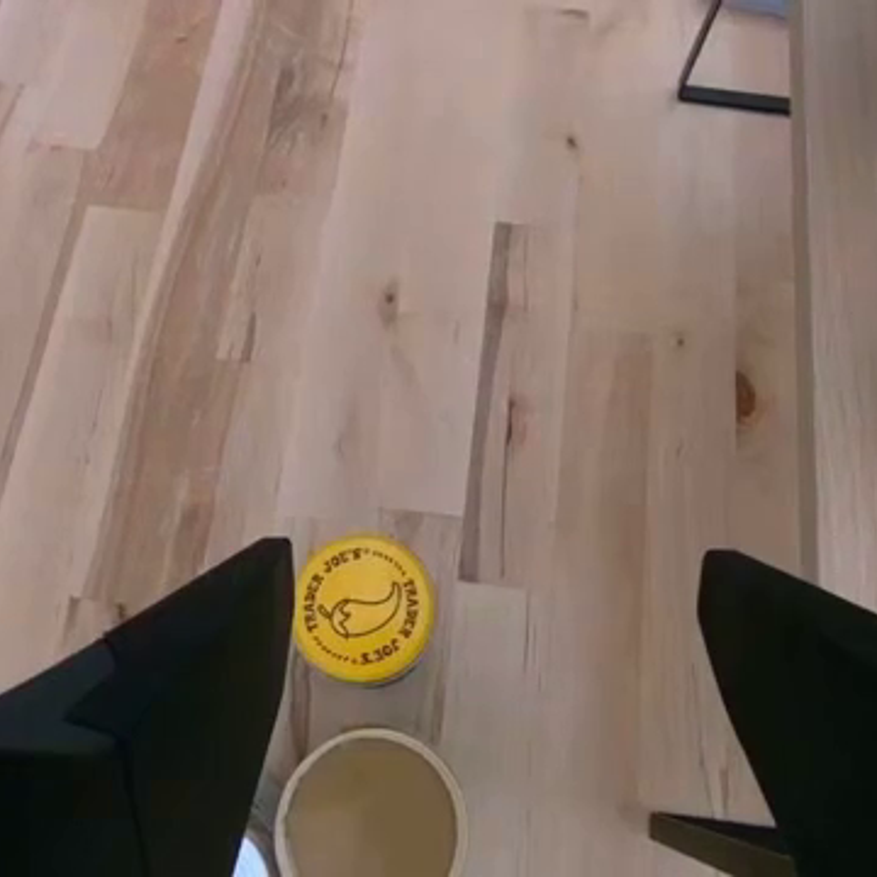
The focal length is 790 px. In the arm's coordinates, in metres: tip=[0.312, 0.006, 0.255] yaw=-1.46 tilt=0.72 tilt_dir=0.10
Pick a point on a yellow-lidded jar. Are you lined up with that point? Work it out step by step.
Yellow-lidded jar: pixel (364, 612)
Spot straight below the gripper: (448, 690)
Offset right in the image ≈ -0.030 m
Offset up in the image ≈ 0.018 m
Image right, in the arm's axes = (cos(yaw), sin(yaw)) = (cos(-1.46), sin(-1.46)) = (0.111, -0.994)
Image up, in the arm's axes = (-sin(yaw), cos(yaw)) = (0.994, 0.111)
Move = offset right · image right + offset up · image up = -0.030 · (0.111, -0.994) + 0.018 · (0.994, 0.111) = (0.015, 0.032) m
Goal = tip + move = (0.312, 0.006) + (0.015, 0.032) = (0.327, 0.038) m
Distance to move = √(0.015² + 0.032²) = 0.035 m
Lined up (within 0.02 m)? 0.035 ≥ 0.02, so no
